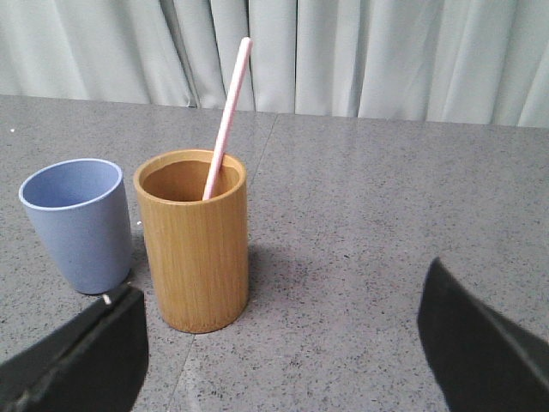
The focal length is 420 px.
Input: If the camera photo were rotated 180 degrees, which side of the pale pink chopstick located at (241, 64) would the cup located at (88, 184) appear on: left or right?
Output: right
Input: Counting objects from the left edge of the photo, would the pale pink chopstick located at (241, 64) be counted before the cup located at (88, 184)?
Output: no
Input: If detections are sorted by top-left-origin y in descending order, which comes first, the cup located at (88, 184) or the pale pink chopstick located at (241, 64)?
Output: the cup
